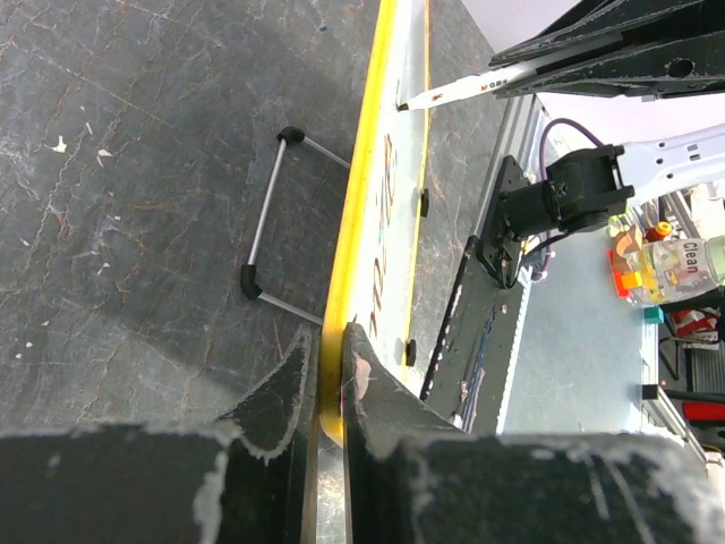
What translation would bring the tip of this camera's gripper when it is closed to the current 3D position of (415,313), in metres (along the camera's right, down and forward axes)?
(0.061, 0.021, 0.335)

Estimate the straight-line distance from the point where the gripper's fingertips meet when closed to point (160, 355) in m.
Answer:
0.19

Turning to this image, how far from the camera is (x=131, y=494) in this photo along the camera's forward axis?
0.104ft

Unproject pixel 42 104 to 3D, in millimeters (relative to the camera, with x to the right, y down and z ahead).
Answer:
(-189, -99, 278)

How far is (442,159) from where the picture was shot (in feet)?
1.91

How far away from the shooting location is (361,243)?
15.3 cm

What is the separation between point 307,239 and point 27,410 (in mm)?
227

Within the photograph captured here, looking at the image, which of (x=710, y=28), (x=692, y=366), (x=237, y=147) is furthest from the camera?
(x=692, y=366)

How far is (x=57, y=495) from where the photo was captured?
0.103 feet

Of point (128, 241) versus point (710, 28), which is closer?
point (710, 28)

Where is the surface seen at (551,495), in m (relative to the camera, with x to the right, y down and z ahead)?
(0.012, 0.014, 0.032)

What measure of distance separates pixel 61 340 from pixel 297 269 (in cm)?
17.6

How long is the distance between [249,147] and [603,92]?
244mm

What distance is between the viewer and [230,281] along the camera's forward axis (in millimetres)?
343

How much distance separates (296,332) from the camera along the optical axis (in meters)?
0.37

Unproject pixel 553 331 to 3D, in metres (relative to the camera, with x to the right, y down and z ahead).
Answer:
(0.260, 0.082, 0.683)

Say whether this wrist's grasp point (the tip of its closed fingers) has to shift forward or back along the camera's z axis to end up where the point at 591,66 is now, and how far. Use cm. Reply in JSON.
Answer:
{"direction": "forward", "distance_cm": 8.8}

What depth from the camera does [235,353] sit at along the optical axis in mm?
333

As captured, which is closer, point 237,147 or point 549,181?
point 237,147

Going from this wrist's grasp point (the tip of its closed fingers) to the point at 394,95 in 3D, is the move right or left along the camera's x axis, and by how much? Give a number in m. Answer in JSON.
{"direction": "right", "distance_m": 0.023}

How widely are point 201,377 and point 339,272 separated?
0.668 ft

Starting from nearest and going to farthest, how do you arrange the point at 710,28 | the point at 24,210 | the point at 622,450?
the point at 622,450 < the point at 710,28 < the point at 24,210

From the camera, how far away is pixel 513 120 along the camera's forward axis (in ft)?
2.44

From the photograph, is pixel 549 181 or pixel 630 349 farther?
pixel 630 349

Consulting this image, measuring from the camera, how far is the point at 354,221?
6.05 inches

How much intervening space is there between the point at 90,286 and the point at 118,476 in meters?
0.28

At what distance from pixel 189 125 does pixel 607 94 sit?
0.27 metres
